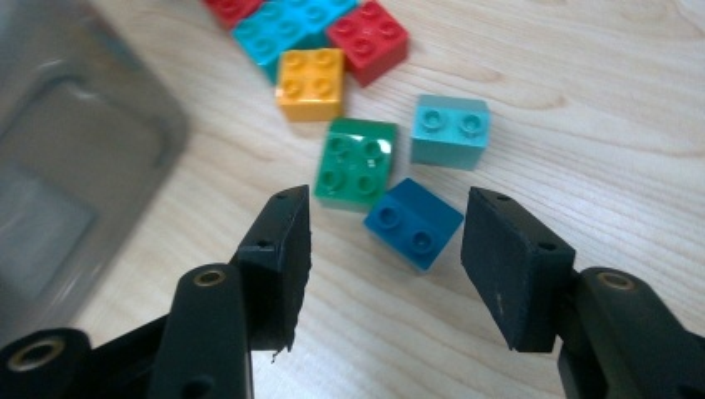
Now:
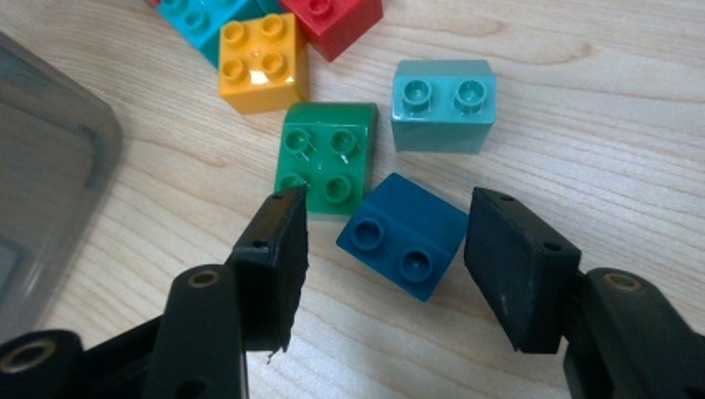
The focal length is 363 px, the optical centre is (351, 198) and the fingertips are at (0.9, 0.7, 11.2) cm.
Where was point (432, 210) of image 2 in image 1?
[435, 207]
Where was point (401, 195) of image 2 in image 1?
[413, 194]
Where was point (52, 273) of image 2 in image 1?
[118, 234]
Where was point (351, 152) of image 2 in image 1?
[378, 158]
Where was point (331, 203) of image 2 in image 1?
[360, 194]
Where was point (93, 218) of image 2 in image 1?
[157, 193]
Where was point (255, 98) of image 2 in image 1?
[304, 110]
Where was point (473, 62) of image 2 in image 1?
[475, 101]
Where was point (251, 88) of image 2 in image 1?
[303, 102]
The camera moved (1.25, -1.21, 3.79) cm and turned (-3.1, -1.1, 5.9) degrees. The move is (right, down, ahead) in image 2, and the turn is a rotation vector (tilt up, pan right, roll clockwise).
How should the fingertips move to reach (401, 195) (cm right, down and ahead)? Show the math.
Same point in image 1: (413, 194)
Lens distortion: small
With the camera's turn undone = (413, 194) rotated by (3.1, 1.1, -5.9) degrees = (419, 168)
Parallax in y = 168 - 195 = -27 px
Pixels from centre = 168 - 198 = -30 px
Depth = (focal length * move down - pixels from centre * move ahead) / parallax = (363 * (-1.21) - (-30) * 3.79) / (-27) = (-439.23 - (-113.7)) / (-27) = -325.53 / (-27) = 12.1 cm
Right of the camera = (x - centre x) * depth / focal length = (401 - 351) * 12.1 / 363 = 1.7 cm
Down from the camera = (y - centre y) * depth / focal length = (195 - 198) * 12.1 / 363 = -0.1 cm
Offset = (right, down, depth) - fingertips = (1.7, -0.1, 12.1) - (0.9, 0.7, 11.2) = (0.8, -0.8, 0.9) cm
Between the fingers? maybe
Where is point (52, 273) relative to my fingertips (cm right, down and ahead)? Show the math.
Same point in image 1: (118, 234)
Lens distortion: small
With the camera's turn undone = (118, 234) rotated by (3.1, 1.1, -5.9) degrees = (133, 237)
Parallax in x = 133 - 52 = 81 px
Pixels from centre = 133 - 351 = -218 px
Depth = (focal length * move right - pixels from centre * move ahead) / parallax = (363 * 1.25 - (-218) * 3.79) / 81 = (453.75 - (-826.22)) / 81 = 1279.97 / 81 = 15.8 cm
Right of the camera ≈ -13.2 cm
Down from the camera ≈ 3.3 cm
Offset = (right, down, depth) - fingertips = (-13.2, 3.3, 15.8) - (0.9, 0.7, 11.2) = (-14.1, 2.6, 4.6) cm
Between the fingers? no
